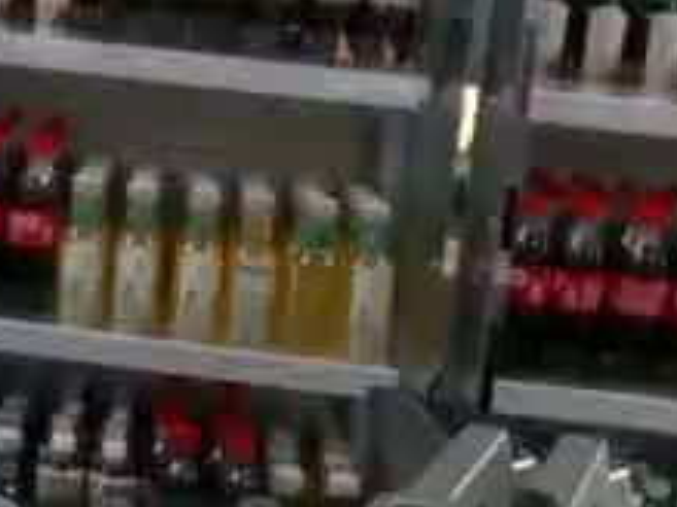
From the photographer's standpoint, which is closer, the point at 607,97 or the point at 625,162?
the point at 607,97

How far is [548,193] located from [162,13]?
54.4 cm

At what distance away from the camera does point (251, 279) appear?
4.290 ft

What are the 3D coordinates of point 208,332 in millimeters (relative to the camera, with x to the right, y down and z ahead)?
(-167, 99, 1303)

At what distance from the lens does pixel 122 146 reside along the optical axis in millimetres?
1537

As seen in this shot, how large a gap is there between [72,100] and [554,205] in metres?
0.703

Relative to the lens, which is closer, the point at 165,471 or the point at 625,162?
the point at 165,471

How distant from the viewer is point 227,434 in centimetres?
135.0

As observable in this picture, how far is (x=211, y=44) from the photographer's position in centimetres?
131.0

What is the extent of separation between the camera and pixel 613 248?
139.6 cm

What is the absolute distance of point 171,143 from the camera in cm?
155.1

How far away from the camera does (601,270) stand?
1.392m

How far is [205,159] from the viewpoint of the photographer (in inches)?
61.29

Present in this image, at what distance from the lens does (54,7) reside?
1252 millimetres

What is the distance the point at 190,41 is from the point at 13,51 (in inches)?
9.01

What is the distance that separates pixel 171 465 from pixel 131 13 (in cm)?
58.2

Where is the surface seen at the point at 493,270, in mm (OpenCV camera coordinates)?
(166, 16, 1229)

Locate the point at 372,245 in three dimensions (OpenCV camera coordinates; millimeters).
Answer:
(36, -12, 1331)

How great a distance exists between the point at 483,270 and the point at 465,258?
0.079 ft

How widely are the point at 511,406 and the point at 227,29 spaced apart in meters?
0.585
